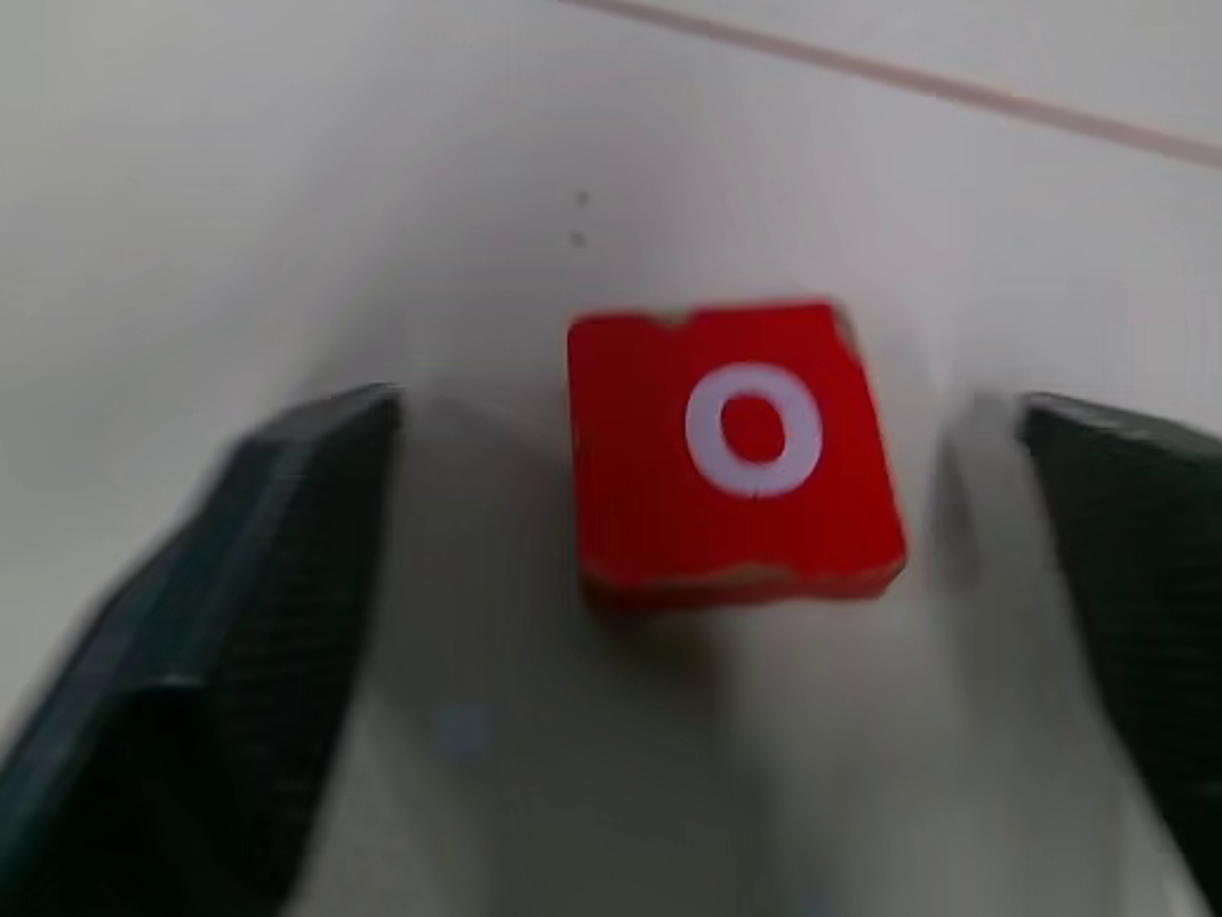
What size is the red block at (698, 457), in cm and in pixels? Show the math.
Physical span ≈ 3.0 cm
Endpoints: (574, 465), (881, 446)
Span in the image = √((881 − 574)² + (465 − 446)²) = 308 px
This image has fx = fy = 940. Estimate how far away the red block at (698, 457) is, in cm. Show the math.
Distance from the camera = focal length × physical span ÷ span in the image = 940 × 3.0 ÷ 308 = 9.2 cm
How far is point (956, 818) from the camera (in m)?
0.086
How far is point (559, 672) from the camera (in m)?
0.094
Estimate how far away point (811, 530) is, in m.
0.087
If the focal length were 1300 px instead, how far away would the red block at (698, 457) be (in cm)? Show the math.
Distance from the camera = focal length × physical span ÷ span in the image = 1300 × 3.0 ÷ 308 = 12.7 cm
